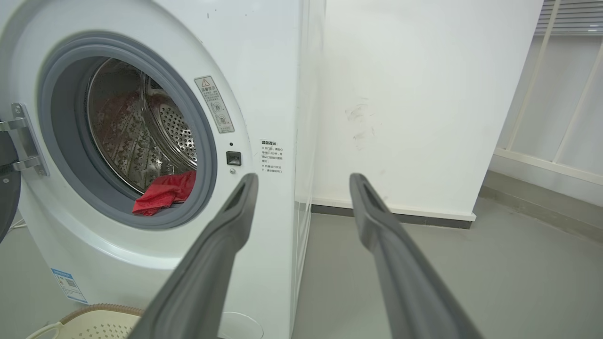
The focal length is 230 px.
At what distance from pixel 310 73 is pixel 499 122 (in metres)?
0.824

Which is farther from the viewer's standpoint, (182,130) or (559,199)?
(559,199)

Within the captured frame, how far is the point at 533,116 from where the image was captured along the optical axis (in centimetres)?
111.7

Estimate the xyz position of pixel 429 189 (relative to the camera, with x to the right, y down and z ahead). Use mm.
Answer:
(531, 93, 948)

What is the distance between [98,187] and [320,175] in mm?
740

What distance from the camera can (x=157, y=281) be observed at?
0.479 metres

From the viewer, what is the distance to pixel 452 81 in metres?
0.793

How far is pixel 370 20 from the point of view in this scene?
766 mm

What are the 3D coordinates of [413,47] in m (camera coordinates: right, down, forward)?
(0.383, -0.406, 0.774)

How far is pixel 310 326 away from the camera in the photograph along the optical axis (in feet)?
1.958

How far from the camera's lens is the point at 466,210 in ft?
3.134

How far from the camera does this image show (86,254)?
48.4 centimetres

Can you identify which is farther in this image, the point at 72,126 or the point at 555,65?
the point at 555,65

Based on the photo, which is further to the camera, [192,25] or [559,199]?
[559,199]

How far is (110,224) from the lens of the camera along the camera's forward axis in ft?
1.524

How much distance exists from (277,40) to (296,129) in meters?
0.108

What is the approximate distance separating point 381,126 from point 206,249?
906mm
